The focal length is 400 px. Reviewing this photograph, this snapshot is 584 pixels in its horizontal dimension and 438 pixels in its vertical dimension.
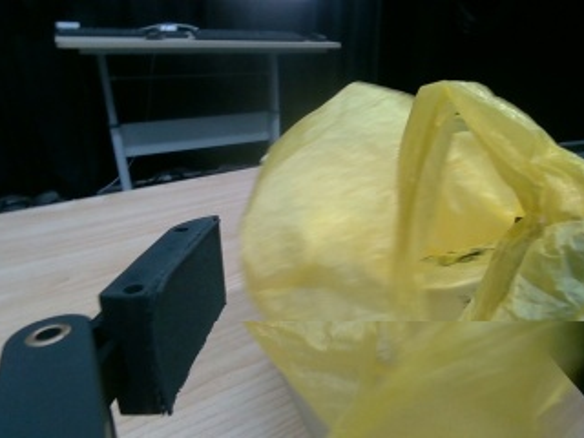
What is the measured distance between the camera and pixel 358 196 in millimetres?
159

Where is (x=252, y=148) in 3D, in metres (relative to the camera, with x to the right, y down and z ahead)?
(-0.218, -0.400, 2.286)

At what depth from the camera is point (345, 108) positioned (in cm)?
19.6

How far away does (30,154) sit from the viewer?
184.0cm

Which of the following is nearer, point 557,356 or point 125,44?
point 557,356

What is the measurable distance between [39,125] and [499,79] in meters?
1.820

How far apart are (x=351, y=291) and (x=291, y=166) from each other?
0.067 meters

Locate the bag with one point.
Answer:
(413, 239)

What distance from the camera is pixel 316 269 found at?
5.47 inches

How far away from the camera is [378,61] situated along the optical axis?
1418 millimetres

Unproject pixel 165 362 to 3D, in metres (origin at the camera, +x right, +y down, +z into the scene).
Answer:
(-0.023, 0.026, 0.073)

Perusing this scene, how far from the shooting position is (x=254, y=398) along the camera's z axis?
25.7 cm

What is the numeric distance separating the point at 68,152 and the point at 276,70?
3.307 ft

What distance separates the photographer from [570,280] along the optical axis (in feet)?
0.222

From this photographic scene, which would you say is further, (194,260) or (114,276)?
(114,276)

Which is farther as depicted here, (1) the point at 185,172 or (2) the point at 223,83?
(1) the point at 185,172

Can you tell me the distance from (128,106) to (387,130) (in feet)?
6.403

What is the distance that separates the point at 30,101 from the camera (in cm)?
172.4
